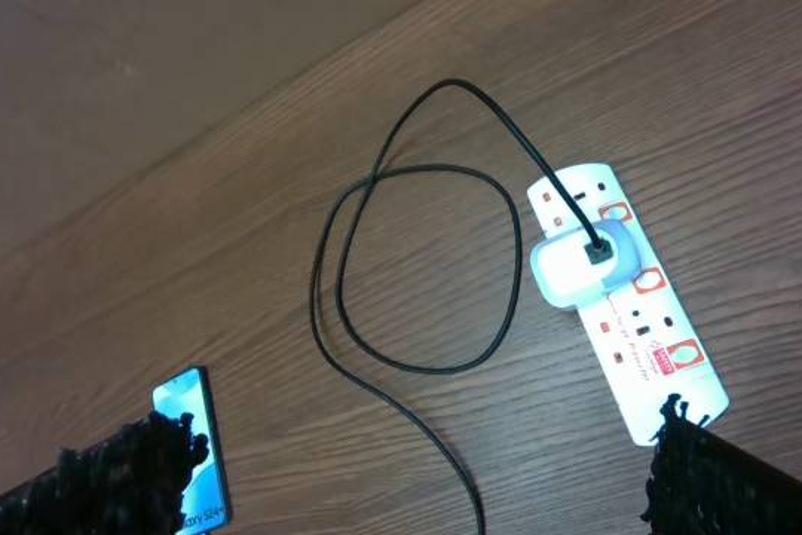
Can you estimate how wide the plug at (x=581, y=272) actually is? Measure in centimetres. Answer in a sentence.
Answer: Width-wise, the plug at (x=581, y=272) comes in at 6.9 cm.
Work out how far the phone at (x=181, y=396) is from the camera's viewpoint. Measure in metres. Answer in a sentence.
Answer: The camera sees the phone at (x=181, y=396) at a depth of 0.505 m.
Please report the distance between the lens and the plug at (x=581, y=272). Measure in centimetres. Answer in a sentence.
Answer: In this image, the depth of the plug at (x=581, y=272) is roughly 32.3 cm.
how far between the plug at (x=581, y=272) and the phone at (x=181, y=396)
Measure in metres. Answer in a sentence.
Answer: Taking depth into account, the plug at (x=581, y=272) and the phone at (x=181, y=396) are 0.426 m apart.
